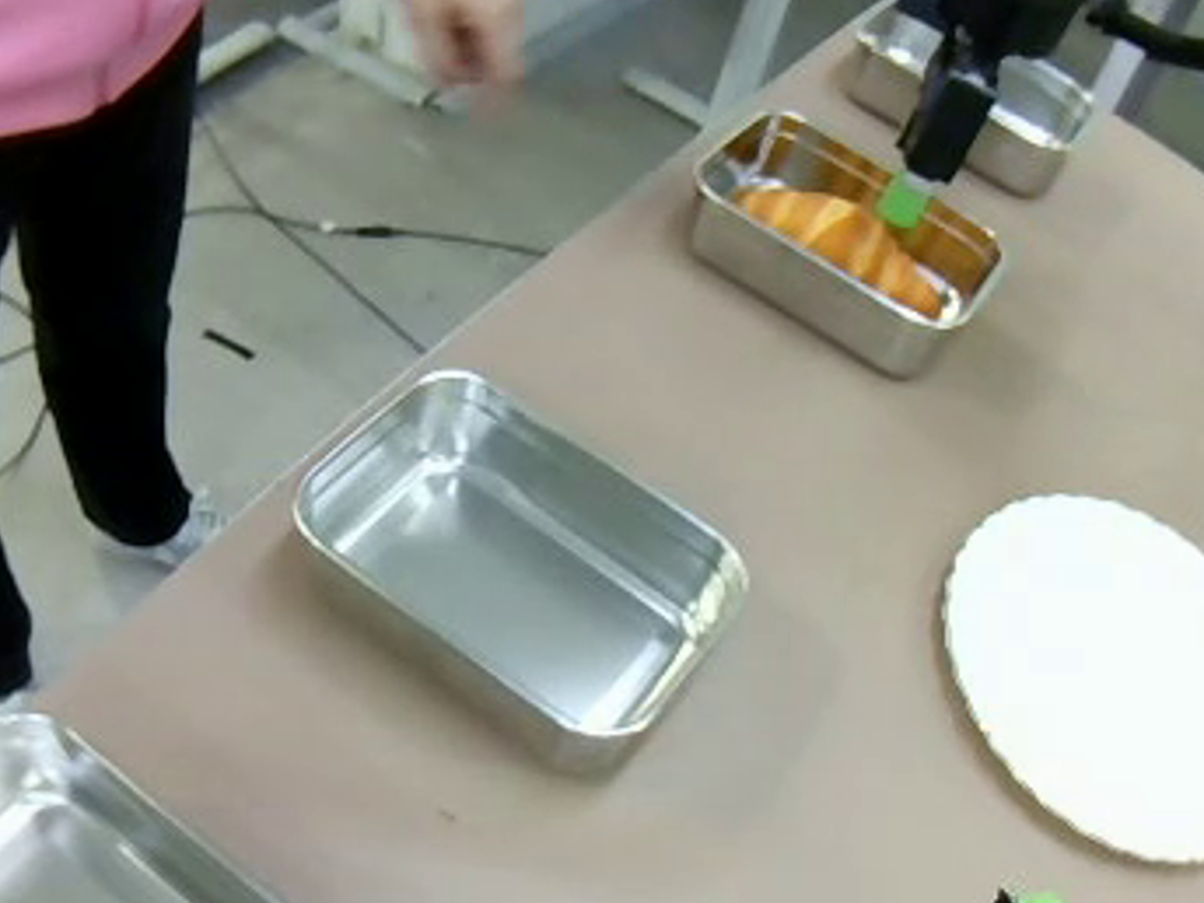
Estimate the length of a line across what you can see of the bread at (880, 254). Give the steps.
True size ≈ 12.6 cm
Endpoints: (768, 187), (942, 291)
Size in pixels = √((942 − 768)² + (291 − 187)²) = 203 px
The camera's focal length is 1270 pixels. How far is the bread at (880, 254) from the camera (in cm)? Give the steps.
Depth = focal length × true size / size in pixels = 1270 × 12.6 / 203 = 78.8 cm
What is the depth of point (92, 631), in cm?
154.4
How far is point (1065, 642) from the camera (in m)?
0.63
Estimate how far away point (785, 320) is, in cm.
73.7
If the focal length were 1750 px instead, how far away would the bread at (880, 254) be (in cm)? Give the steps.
Depth = focal length × true size / size in pixels = 1750 × 12.6 / 203 = 108.6 cm
